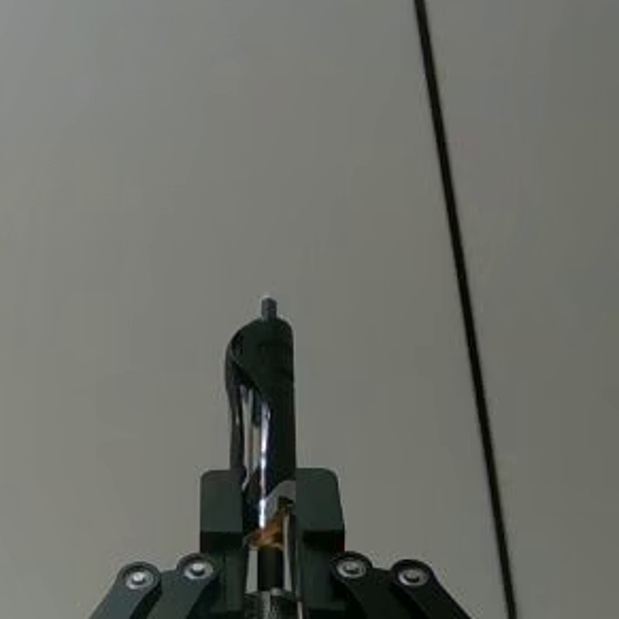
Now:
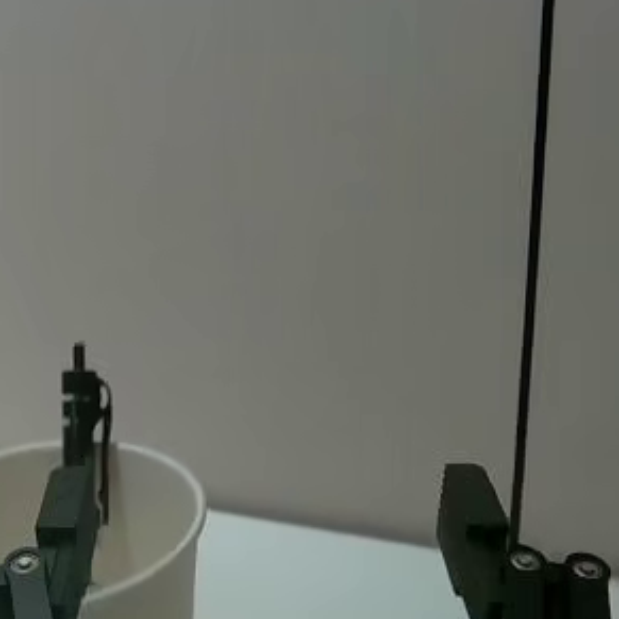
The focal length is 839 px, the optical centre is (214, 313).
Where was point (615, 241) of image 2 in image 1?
[588, 509]
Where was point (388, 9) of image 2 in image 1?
[317, 303]
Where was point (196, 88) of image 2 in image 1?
[145, 388]
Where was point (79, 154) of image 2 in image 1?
[42, 458]
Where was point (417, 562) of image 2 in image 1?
out of view
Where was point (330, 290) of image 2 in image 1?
hidden
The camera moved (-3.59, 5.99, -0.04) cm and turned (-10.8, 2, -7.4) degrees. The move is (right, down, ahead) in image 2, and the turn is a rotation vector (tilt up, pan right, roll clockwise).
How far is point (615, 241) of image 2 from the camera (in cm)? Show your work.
In image 1: (588, 509)
Lens distortion: small
Without the rotation = (588, 509) rotated by (10.8, -2, 7.4) degrees = (526, 388)
Parallax in y = 388 − 241 = 147 px
Pixels from centre = 388 − 313 = 75 px
Depth = (focal length × move down − pixels from centre × move ahead) / parallax = (839 × 5.99 − 75 × (-0.04)) / 147 = (5025.61 − (-3)) / 147 = 5028.61 / 147 = 34.2 cm
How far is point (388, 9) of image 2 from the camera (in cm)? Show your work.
In image 1: (317, 303)
Lens distortion: small
Without the rotation = (317, 303) rotated by (10.8, -2, 7.4) degrees = (300, 155)
Parallax in y = 155 − 9 = 146 px
Pixels from centre = 155 − 313 = -158 px
Depth = (focal length × move down − pixels from centre × move ahead) / parallax = (839 × 5.99 − (-158) × (-0.04)) / 146 = (5025.61 − 6.32) / 146 = 5019.29 / 146 = 34.4 cm
